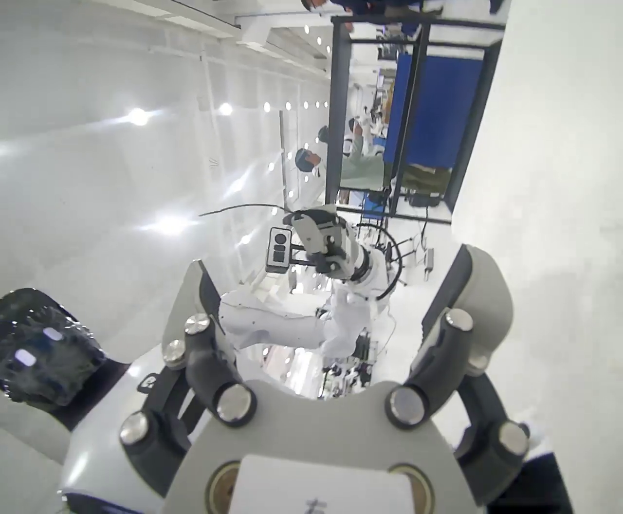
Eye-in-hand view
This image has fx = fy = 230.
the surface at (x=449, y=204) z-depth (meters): 1.355
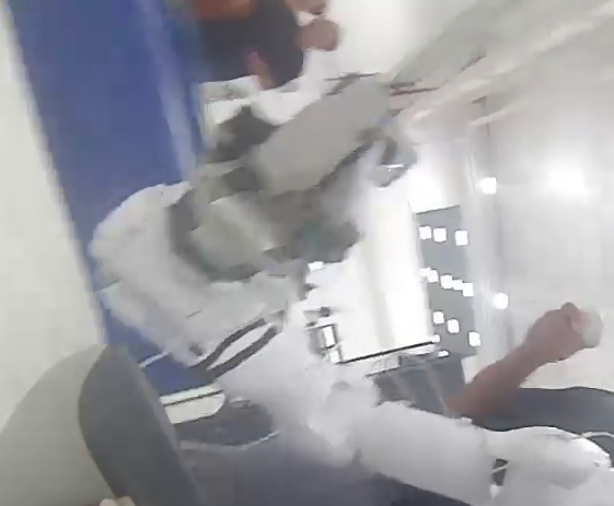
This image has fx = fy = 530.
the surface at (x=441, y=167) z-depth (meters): 7.708
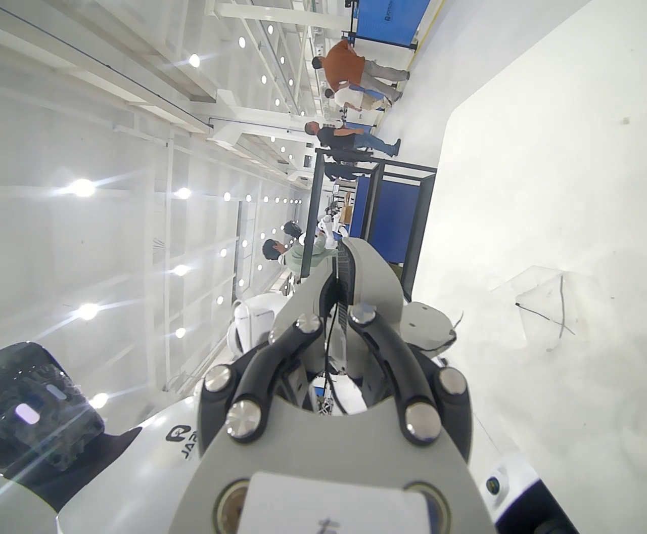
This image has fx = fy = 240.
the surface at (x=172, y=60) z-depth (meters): 3.436
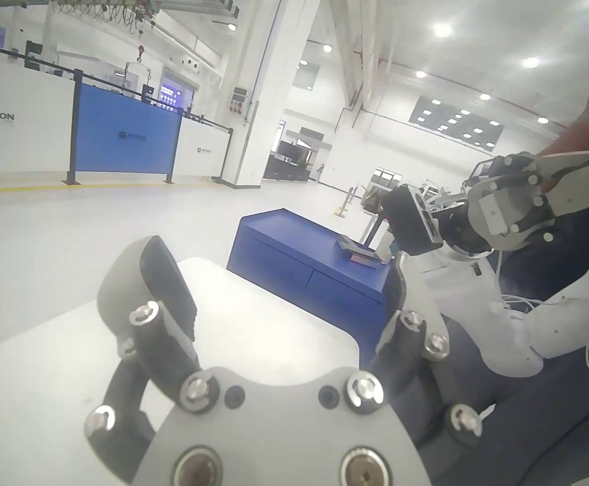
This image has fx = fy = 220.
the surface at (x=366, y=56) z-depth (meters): 4.972
